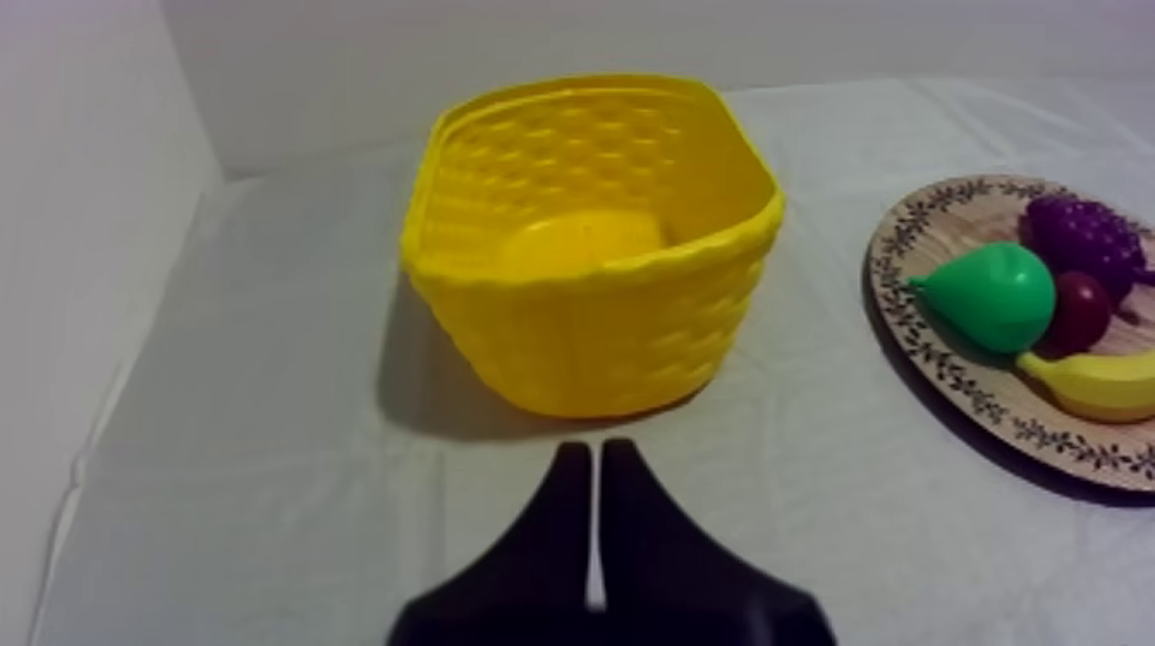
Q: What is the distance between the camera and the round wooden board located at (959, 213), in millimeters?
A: 459 mm
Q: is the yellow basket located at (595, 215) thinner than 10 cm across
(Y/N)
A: N
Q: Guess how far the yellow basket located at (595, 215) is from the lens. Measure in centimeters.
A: 50.8 cm
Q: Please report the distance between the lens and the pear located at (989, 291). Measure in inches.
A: 13.1 in
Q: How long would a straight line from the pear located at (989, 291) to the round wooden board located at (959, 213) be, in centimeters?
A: 15.9 cm
